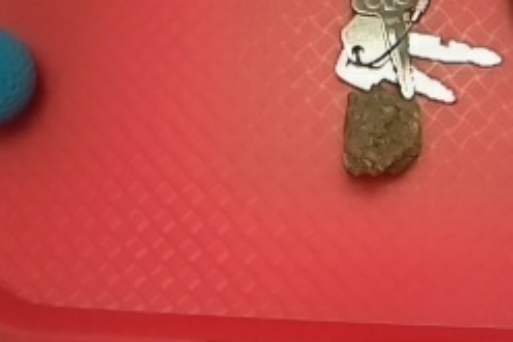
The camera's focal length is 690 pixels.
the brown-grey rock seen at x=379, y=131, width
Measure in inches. 1.3
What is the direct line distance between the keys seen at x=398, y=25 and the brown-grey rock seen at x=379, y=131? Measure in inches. 1.9
